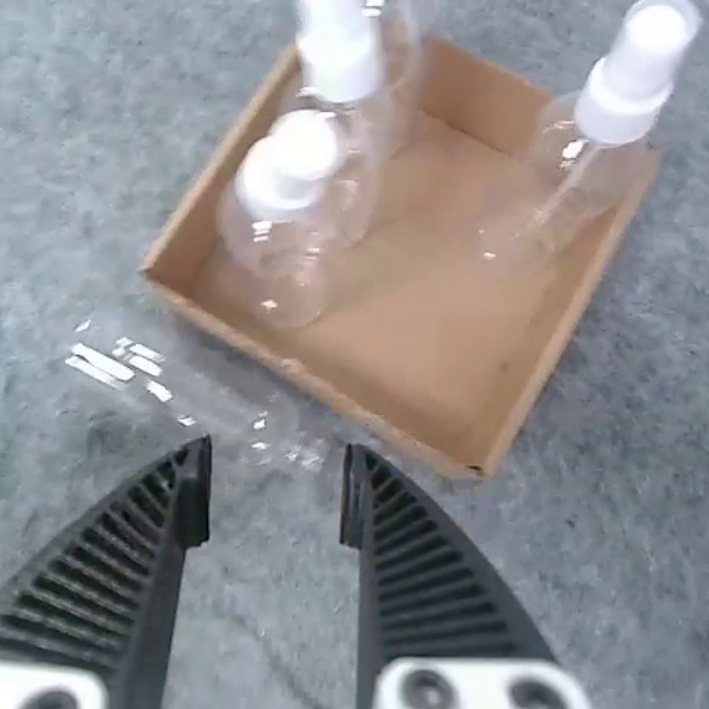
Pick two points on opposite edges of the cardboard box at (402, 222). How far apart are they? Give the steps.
Actual size ~ 18.1 cm
Edge pixels: (306, 389), (493, 66)
Apparent size = sqrt((493 - 306)**2 + (389 - 66)**2) = 373 px
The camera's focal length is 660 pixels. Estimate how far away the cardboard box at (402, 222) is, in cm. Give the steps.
Depth = focal length * actual size / apparent size = 660 * 18.1 / 373 = 32.0 cm
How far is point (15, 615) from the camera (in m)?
0.087
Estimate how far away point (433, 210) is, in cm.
35.7
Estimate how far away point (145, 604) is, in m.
0.092
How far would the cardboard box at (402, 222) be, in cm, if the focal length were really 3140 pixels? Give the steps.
Depth = focal length * actual size / apparent size = 3140 * 18.1 / 373 = 152.4 cm
